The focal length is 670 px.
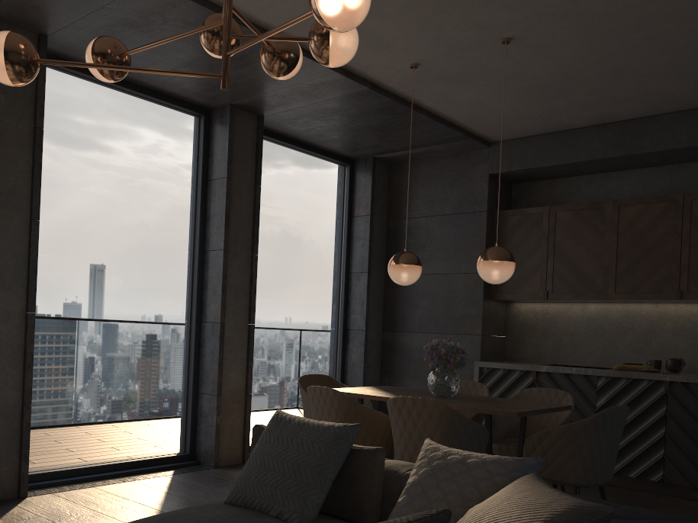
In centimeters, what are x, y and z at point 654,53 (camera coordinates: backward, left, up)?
(-456, -197, 133)

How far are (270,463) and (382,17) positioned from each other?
9.04ft

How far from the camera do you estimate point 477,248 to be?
6.60 m

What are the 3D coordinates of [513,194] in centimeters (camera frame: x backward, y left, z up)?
(-697, -166, 67)

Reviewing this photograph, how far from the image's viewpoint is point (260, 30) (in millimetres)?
4391

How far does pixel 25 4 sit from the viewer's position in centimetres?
412

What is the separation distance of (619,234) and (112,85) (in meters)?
4.29

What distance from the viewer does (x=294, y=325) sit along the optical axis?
6.58 metres

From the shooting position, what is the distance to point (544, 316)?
21.6 feet

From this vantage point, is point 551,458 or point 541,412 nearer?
point 551,458

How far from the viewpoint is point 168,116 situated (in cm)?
558

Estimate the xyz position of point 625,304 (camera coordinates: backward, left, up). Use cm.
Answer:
(-611, -250, -39)

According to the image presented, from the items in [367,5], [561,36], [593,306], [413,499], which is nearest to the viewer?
[367,5]

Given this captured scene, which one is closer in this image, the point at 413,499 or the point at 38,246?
the point at 413,499

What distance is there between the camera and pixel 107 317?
5.05 metres

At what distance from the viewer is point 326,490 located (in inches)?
105

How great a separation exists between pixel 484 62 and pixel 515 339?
2.98 metres

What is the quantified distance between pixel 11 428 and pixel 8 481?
338 millimetres

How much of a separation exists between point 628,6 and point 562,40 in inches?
19.7

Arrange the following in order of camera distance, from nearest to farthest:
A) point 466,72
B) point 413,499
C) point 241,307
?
1. point 413,499
2. point 466,72
3. point 241,307

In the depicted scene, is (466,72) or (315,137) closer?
(466,72)

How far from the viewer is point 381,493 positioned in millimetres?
2732

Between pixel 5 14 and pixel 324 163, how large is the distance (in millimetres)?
3359
